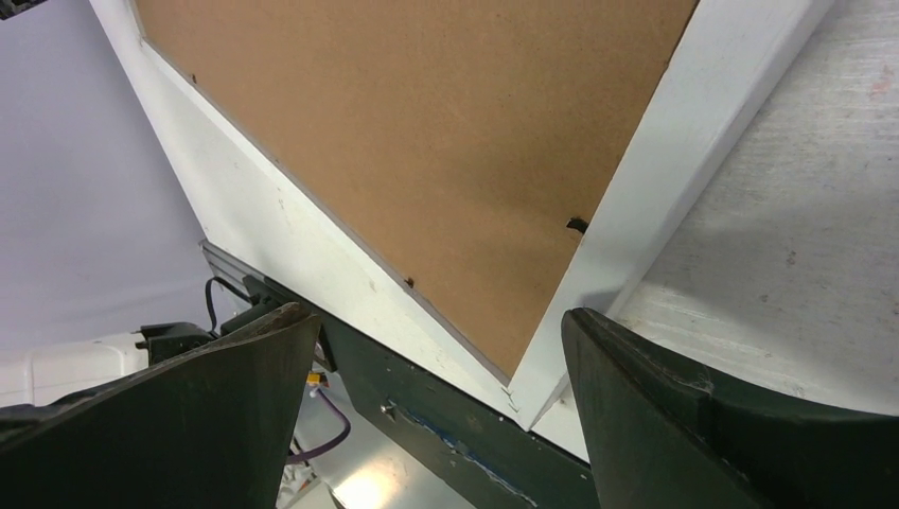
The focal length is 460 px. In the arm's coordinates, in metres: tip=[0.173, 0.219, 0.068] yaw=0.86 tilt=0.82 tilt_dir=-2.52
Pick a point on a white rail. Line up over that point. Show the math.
White rail: pixel (679, 139)
Where the gripper would land: (516, 254)
Gap right in the image ≈ 0.043 m
Gap up in the image ≈ 0.062 m
Image right, in the arm's axes = (cos(yaw), sin(yaw)) = (cos(0.86), sin(0.86)) = (0.652, 0.758)
Image up, in the arm's axes = (-sin(yaw), cos(yaw)) = (-0.758, 0.652)
Move = gap right · image right + gap up · image up = 0.043 · (0.652, 0.758) + 0.062 · (-0.758, 0.652) = (-0.019, 0.073) m
Goal = tip + move = (0.173, 0.219) + (-0.019, 0.073) = (0.154, 0.292) m
Distance to move = √((-0.019)² + 0.073²) = 0.075 m
Lined up before moving (within 0.02 m)? 0.075 ≥ 0.02, so no
